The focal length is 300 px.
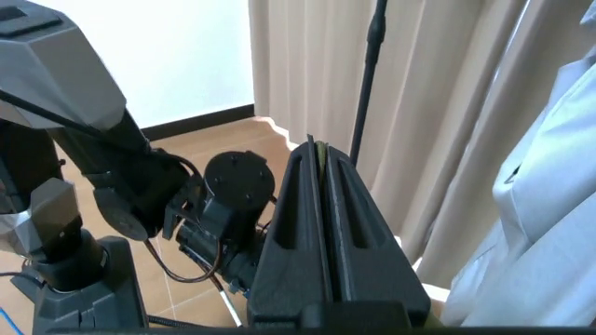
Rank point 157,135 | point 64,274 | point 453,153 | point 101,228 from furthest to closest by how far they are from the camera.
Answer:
point 157,135 → point 101,228 → point 453,153 → point 64,274

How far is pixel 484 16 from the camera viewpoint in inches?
22.41

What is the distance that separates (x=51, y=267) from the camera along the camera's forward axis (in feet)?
1.482

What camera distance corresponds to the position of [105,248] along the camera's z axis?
0.558 metres

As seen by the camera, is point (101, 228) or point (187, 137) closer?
point (101, 228)

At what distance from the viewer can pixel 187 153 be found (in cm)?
165.2

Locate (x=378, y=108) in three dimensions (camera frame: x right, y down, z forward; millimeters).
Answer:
(245, -185, 913)

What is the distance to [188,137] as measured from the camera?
5.773ft

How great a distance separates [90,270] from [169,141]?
1.333 m

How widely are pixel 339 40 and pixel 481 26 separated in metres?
0.436

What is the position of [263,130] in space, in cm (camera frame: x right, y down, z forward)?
(-19.8, -22.5, 175.7)

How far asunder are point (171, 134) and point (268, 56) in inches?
31.04

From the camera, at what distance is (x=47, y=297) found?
0.494m

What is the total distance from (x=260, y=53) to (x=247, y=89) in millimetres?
459

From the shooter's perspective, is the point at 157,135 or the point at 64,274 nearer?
the point at 64,274

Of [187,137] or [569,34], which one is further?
[187,137]

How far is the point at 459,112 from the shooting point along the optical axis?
27.53 inches

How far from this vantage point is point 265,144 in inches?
65.36

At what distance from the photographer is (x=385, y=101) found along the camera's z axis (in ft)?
2.916

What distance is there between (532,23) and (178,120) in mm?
1623

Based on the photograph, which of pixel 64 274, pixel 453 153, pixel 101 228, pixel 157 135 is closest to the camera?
pixel 64 274

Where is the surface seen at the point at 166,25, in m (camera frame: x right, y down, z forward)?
(-0.625, -0.687, 1.427)

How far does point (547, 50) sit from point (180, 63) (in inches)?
59.34
